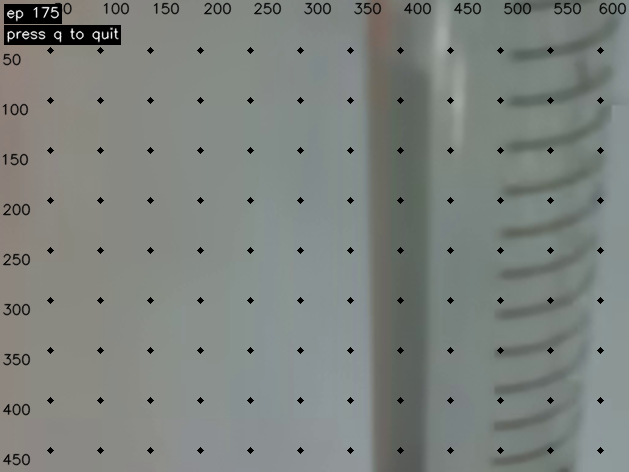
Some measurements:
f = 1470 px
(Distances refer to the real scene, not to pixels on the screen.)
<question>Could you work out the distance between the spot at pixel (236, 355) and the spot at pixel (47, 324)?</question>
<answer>About 3.6cm apart.</answer>
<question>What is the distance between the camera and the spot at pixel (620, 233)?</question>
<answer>That's 24.7cm.</answer>
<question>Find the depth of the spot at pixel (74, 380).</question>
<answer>I'd say 27.8cm.</answer>
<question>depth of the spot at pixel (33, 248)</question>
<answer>That's 27.5cm.</answer>
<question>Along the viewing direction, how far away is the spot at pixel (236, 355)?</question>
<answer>26.9cm.</answer>
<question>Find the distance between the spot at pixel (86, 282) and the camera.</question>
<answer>Around 27.4cm.</answer>
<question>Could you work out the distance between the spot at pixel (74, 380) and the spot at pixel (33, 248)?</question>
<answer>The distance is about 2.6cm.</answer>
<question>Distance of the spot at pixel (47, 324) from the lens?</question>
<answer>Looks like 27.7cm.</answer>
